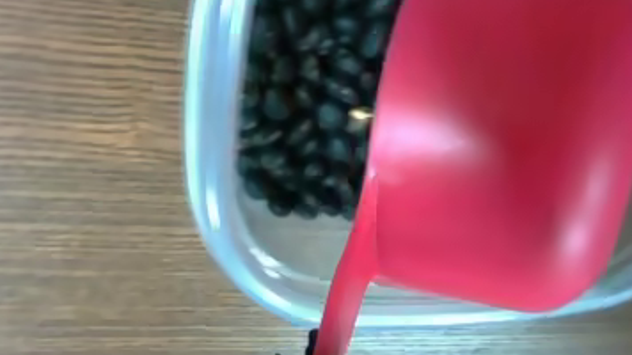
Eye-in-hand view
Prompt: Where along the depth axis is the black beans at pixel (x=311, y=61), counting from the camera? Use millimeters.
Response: 162

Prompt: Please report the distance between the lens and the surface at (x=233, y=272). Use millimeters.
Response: 133

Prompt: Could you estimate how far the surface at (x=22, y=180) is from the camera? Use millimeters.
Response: 184

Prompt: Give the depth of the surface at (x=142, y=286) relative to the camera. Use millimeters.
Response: 209

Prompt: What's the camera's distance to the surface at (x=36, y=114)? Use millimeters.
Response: 178

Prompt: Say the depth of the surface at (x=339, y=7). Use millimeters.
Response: 159

